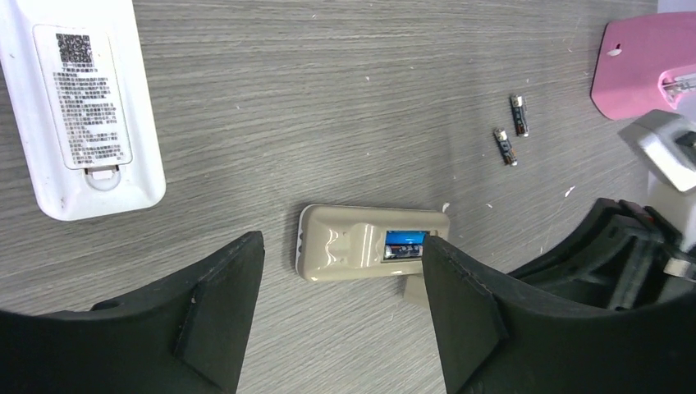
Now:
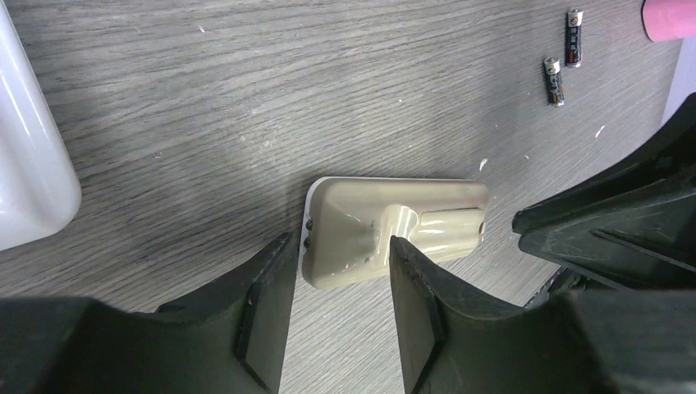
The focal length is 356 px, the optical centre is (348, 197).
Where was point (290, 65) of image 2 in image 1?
[289, 128]
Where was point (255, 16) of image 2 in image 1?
[269, 100]
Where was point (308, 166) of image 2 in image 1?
[299, 192]
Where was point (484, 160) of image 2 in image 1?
[446, 204]
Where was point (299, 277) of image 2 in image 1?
[291, 273]
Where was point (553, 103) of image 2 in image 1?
[508, 163]
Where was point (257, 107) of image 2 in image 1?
[266, 152]
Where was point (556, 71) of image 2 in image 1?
[504, 138]
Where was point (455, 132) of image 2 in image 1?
[416, 179]
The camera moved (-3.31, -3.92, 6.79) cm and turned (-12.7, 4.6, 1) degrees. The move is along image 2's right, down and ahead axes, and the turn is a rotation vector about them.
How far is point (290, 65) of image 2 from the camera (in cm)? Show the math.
In image 1: (289, 128)
Lens distortion: small
Without the rotation = (289, 128) rotated by (12.7, -4.6, -1) degrees = (252, 40)
Disparity in x = 252 - 290 = -38 px
Pixels from centre = 252 - 348 = -96 px
Depth = (focal length * move right - pixels from centre * move ahead) / disparity = (356 * (-3.31) - (-96) * 6.79) / (-38) = (-1178.36 - (-651.84)) / (-38) = -526.52 / (-38) = 13.9 cm
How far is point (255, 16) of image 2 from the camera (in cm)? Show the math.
In image 1: (269, 100)
Lens distortion: small
Without the rotation = (269, 100) rotated by (12.7, -4.6, -1) degrees = (227, 7)
Disparity in x = 227 - 255 = -28 px
Pixels from centre = 227 - 348 = -121 px
Depth = (focal length * move right - pixels from centre * move ahead) / disparity = (356 * (-3.31) - (-121) * 6.79) / (-28) = (-1178.36 - (-821.59)) / (-28) = -356.77 / (-28) = 12.7 cm
